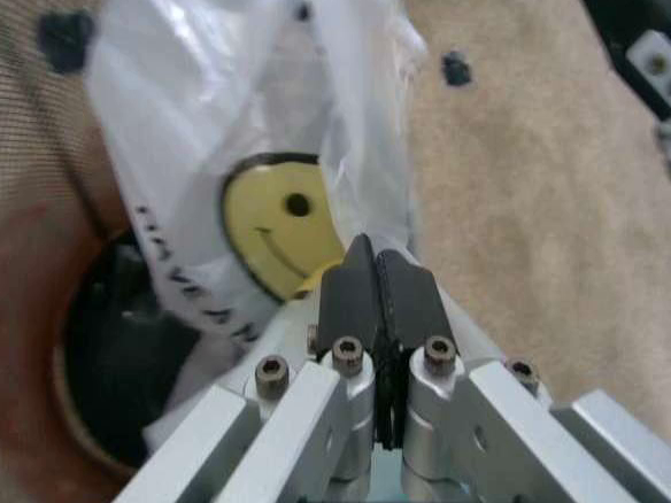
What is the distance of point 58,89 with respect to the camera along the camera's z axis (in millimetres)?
384

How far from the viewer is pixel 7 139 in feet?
1.169

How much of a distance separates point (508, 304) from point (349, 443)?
49.7 centimetres

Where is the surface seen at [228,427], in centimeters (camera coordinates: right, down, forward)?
(-2.1, 2.5, 7.1)

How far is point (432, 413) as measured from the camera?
87mm

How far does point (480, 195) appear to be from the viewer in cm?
55.3

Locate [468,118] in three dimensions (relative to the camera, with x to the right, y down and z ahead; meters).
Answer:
(0.208, -0.156, 0.581)

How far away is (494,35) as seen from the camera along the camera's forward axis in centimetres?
65.2

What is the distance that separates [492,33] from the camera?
650mm

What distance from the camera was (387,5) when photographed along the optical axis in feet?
0.503

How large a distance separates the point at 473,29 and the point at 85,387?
671 millimetres

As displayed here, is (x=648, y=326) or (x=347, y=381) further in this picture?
(x=648, y=326)

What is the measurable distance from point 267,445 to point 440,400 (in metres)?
0.040

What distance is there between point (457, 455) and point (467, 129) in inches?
21.69

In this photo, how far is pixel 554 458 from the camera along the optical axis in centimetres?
6.0

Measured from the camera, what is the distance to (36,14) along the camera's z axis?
391 mm

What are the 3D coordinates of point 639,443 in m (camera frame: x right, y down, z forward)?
(0.055, 0.026, 0.066)

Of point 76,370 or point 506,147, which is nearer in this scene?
point 76,370

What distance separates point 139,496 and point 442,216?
1.641ft

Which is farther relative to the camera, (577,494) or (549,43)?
(549,43)

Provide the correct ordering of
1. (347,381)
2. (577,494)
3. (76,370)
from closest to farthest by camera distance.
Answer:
(577,494), (347,381), (76,370)

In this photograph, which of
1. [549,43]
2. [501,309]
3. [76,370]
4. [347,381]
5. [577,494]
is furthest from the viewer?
[549,43]
